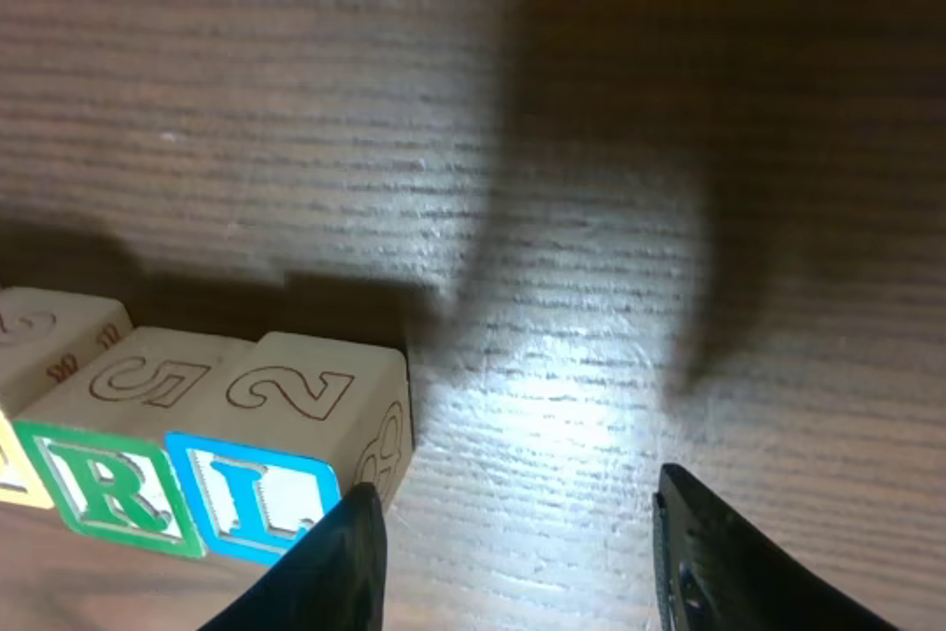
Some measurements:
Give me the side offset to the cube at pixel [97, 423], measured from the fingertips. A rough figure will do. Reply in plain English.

That's 7 cm left.

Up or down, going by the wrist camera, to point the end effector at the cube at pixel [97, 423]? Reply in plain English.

The gripper should go up.

